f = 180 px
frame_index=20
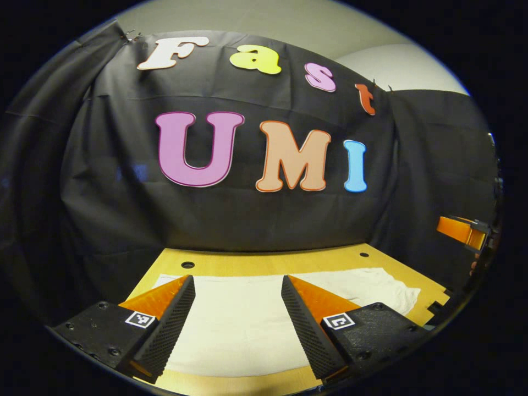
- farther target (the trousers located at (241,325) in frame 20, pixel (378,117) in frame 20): pixel (378,117) in frame 20
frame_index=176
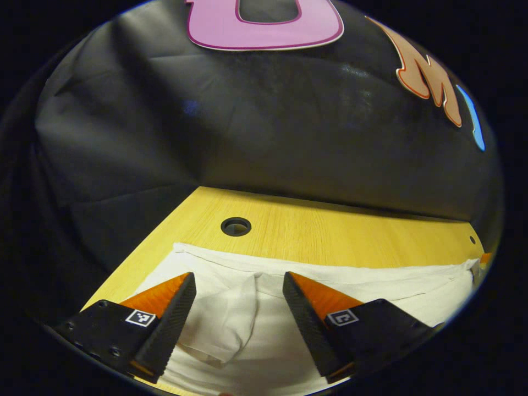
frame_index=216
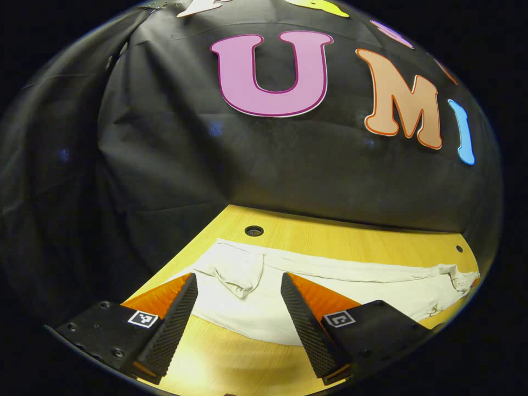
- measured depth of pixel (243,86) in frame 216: 37 cm
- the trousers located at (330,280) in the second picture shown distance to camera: 20 cm
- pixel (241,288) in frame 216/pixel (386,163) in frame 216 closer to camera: pixel (241,288) in frame 216
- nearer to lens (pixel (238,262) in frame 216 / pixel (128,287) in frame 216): pixel (238,262) in frame 216
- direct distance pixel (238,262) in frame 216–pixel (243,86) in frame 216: 49 cm
